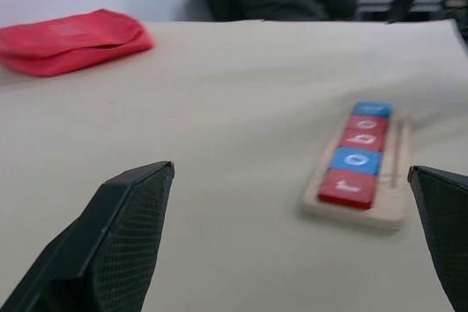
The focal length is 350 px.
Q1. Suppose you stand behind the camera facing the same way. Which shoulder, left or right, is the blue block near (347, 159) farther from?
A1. left

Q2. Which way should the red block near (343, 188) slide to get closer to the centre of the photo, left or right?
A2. left

